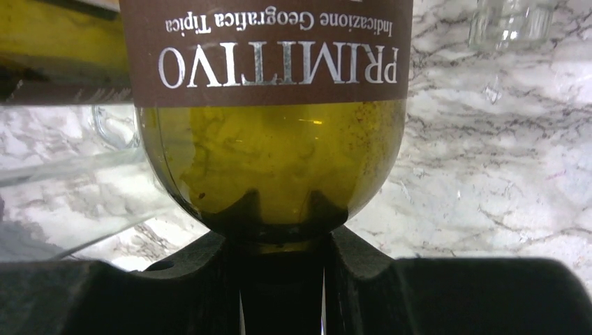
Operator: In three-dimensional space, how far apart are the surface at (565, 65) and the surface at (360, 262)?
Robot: ~199 millimeters.
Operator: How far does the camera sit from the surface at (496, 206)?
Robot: ~209 millimeters.
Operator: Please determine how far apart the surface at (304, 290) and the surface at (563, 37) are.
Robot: ~210 millimeters.
